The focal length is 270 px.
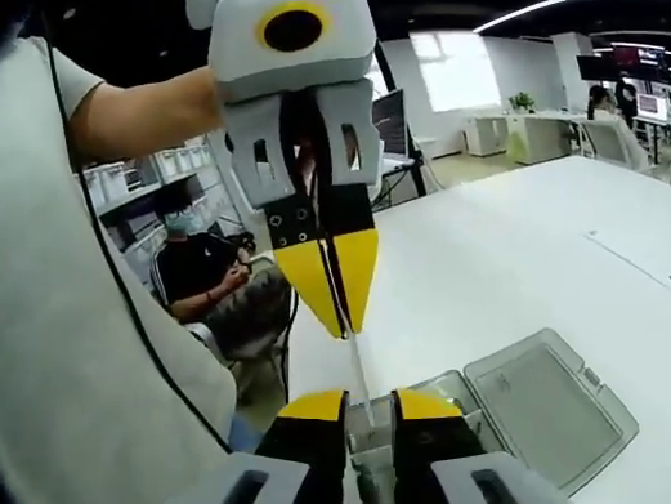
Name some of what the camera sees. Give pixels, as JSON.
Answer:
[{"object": "clear plastic guide fixture", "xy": [542, 400]}, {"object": "divider", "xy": [356, 365]}]

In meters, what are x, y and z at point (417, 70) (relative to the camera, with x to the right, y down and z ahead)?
(1.307, -3.115, 3.717)

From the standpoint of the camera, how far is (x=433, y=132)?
417.2 cm

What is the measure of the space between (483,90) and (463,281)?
508.3 centimetres

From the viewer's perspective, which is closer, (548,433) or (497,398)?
(548,433)

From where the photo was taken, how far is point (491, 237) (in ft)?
1.553

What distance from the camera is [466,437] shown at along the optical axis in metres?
0.062

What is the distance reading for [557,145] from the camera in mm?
2756

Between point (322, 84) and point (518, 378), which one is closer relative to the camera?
point (322, 84)

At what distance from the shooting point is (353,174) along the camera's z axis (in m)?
0.125

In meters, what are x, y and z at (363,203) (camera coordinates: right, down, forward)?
(0.013, -0.023, 0.123)

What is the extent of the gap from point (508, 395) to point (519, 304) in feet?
0.514

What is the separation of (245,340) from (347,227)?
107.5 centimetres

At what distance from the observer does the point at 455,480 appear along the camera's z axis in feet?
0.143

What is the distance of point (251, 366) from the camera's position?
55.68 inches

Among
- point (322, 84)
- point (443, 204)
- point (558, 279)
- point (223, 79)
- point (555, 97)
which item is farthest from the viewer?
point (555, 97)

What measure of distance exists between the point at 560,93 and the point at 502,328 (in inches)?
249.87

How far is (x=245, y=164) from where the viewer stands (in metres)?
0.122
